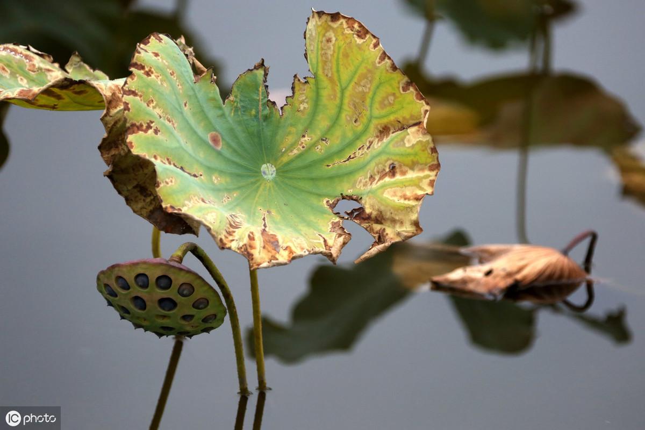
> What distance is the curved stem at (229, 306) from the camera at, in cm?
~94.6 cm.
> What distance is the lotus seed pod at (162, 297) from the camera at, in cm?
~88.3 cm.
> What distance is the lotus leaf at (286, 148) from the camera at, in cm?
~96.6 cm.
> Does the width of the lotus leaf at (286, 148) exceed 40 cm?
No.
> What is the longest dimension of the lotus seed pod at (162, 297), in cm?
~10.5 cm.
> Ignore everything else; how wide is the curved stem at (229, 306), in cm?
~0.7 cm.
